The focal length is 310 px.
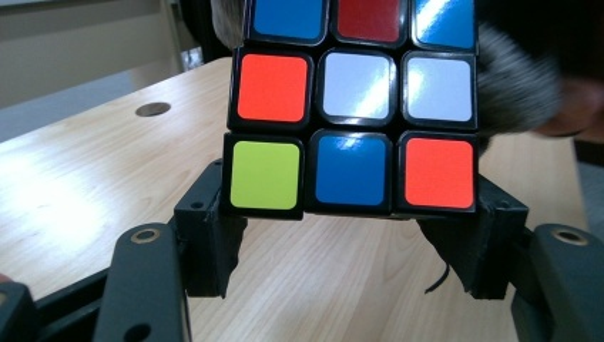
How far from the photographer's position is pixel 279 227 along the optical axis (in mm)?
263

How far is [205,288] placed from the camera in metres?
0.08

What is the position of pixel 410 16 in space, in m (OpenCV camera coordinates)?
(0.028, -0.040, 0.079)

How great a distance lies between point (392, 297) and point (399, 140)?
168 mm

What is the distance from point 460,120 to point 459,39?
0.84 inches

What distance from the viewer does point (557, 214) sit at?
272mm

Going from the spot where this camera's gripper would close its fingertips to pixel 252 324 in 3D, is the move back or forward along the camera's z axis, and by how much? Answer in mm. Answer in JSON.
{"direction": "forward", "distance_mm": 82}

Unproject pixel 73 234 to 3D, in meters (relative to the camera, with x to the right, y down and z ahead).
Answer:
(-0.191, 0.053, 0.257)

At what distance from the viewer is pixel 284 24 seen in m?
0.08

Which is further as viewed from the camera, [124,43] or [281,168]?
[124,43]

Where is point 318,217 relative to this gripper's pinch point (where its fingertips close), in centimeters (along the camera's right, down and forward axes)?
(0.5, 3.3, 15.9)

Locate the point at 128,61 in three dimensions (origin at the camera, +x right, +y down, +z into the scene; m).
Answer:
(-0.895, -0.565, 1.591)

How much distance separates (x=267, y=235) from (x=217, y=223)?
0.601 ft

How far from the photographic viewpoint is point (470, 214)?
7.6cm

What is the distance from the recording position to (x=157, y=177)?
321mm

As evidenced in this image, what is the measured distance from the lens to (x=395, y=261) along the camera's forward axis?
23.4 cm

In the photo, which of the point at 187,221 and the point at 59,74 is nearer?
the point at 187,221

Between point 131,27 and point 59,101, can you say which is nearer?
point 131,27

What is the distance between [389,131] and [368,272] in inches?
6.71

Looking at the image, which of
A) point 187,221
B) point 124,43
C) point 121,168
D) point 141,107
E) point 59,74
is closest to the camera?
point 187,221

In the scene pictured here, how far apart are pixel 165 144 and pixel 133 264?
34.0 centimetres

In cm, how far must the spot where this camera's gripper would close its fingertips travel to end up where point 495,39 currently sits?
8.5

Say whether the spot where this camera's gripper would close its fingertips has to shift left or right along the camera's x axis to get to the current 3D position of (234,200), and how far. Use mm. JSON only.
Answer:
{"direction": "left", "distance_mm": 26}

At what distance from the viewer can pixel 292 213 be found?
0.07 m

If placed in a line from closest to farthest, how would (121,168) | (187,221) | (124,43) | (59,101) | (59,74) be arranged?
1. (187,221)
2. (121,168)
3. (59,74)
4. (124,43)
5. (59,101)

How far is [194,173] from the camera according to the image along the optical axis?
0.33 m

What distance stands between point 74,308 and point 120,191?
0.889 ft
